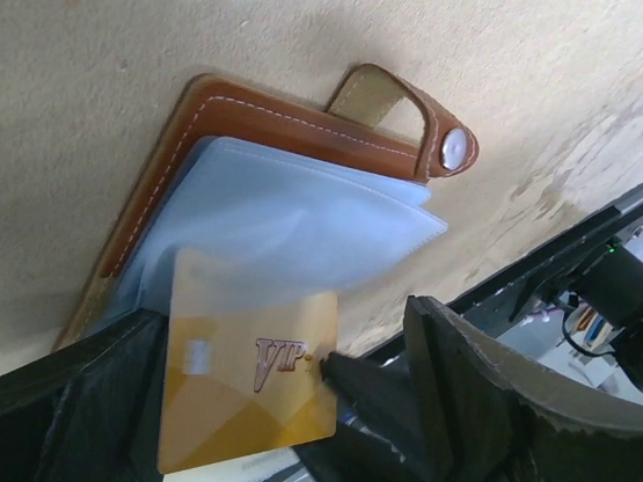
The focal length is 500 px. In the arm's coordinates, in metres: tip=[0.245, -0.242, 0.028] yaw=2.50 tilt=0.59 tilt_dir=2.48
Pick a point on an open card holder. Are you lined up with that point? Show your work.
Open card holder: at (290, 123)
Going straight down, the gripper lands at: (274, 269)
Gap right in the picture ≈ 0.009 m
Gap up in the picture ≈ 0.051 m
Picture right, in the arm's axes = (cos(yaw), sin(yaw)) = (cos(2.50), sin(2.50)) = (-0.801, 0.598)
Picture up, in the arm's axes = (-sin(yaw), cos(yaw)) = (-0.598, -0.801)
Move = gap right × picture right + gap up × picture up = 0.009 × (-0.801, 0.598) + 0.051 × (-0.598, -0.801) = (-0.038, -0.035) m
Goal = tip + move = (0.245, -0.242) + (-0.038, -0.035) = (0.207, -0.277) m
Distance to move = √((-0.038)² + (-0.035)²) = 0.052 m
Lined up (within 0.02 m)? 0.052 ≥ 0.02, so no
